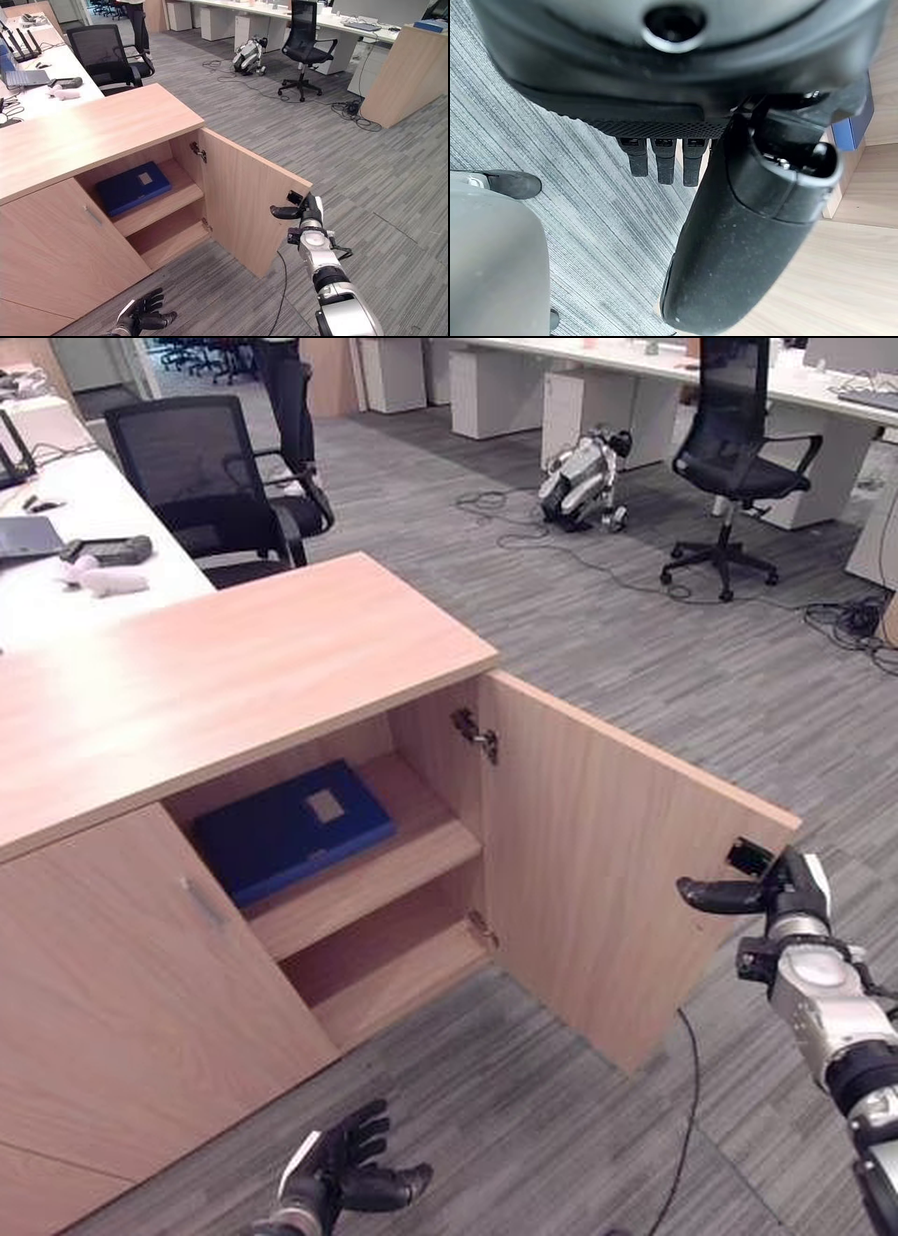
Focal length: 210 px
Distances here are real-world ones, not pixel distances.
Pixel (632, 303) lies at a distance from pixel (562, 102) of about 75.2 cm.
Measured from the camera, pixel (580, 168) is 56.5 cm away.
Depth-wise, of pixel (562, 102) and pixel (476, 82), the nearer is pixel (562, 102).
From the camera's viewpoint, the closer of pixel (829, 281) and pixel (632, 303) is pixel (829, 281).
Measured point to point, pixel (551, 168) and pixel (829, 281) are 66.3 cm apart.
